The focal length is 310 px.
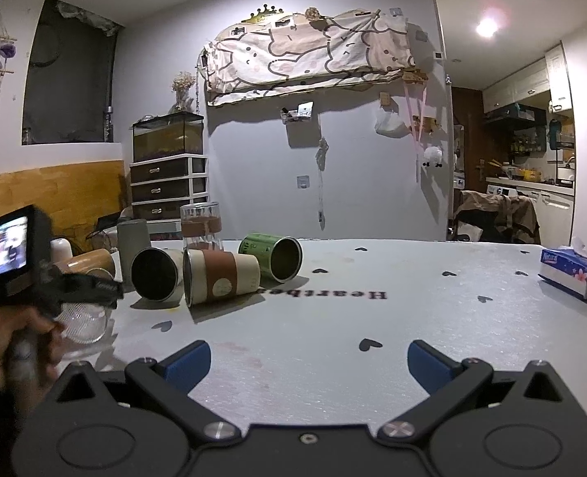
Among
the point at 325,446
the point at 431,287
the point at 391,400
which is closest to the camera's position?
the point at 325,446

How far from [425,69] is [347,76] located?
1.175ft

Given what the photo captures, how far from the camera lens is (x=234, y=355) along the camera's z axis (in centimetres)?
29.2

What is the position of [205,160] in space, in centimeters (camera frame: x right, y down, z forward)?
(-42.4, -38.2, 140.3)

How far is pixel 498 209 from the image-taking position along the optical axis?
114.1 centimetres

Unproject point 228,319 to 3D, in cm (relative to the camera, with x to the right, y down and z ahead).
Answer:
(-8.3, 10.1, 37.0)

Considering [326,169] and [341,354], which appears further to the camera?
[326,169]

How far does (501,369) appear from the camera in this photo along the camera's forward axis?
0.220 m

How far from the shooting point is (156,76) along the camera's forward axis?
4.510ft

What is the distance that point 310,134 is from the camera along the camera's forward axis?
1.305 metres

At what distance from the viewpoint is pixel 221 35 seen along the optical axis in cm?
126.0

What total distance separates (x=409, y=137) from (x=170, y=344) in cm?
124.0

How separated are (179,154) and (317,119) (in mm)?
620

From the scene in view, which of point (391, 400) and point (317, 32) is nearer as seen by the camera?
point (391, 400)

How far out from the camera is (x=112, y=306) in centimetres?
26.9

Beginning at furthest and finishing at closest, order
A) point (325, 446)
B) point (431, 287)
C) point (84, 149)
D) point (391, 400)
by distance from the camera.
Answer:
point (84, 149) → point (431, 287) → point (391, 400) → point (325, 446)

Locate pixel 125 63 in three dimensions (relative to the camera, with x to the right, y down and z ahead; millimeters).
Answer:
(-1006, -1060, 1394)

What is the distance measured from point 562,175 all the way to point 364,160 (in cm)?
160.8

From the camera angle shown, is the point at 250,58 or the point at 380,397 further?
the point at 250,58

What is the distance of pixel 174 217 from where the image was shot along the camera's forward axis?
127.4 cm

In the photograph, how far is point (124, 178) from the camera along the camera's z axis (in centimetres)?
153.6

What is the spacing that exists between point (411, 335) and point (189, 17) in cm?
179.2

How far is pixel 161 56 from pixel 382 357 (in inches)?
69.27
